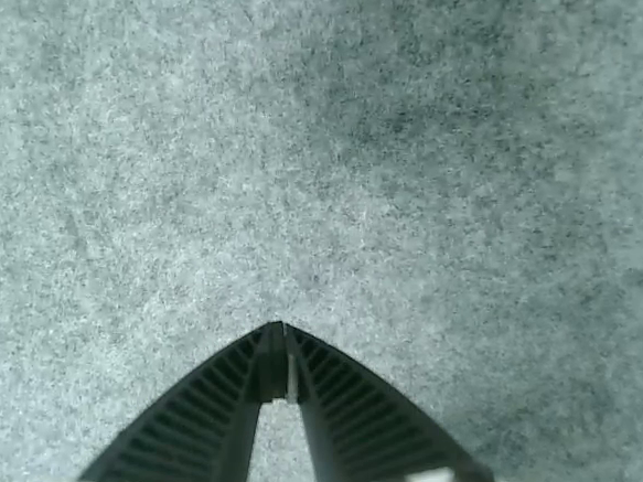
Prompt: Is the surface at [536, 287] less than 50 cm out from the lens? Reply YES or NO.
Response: YES

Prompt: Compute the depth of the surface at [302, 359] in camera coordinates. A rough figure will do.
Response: roughly 12 cm

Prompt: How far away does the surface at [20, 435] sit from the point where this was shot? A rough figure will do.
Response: roughly 22 cm

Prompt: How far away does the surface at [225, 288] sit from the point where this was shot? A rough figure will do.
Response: roughly 20 cm

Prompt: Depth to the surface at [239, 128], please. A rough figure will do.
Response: roughly 19 cm

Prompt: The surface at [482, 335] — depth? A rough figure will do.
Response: roughly 20 cm

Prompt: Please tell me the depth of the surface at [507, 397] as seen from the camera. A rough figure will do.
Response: roughly 21 cm

